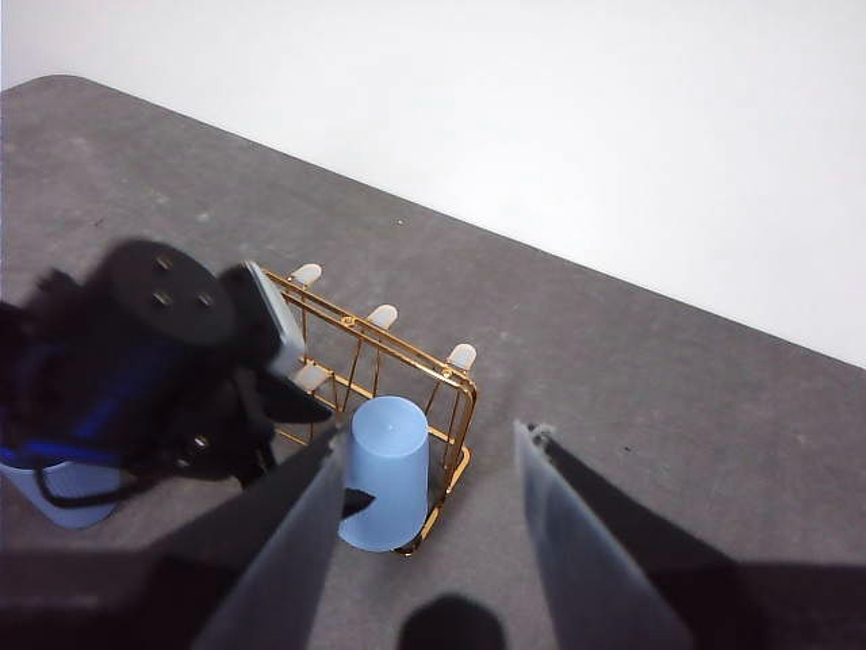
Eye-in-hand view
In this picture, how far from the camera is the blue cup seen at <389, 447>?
42.5 centimetres
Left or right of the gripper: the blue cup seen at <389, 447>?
left
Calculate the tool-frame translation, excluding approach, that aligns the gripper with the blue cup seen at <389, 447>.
3.9 centimetres to the left, then 16.3 centimetres down
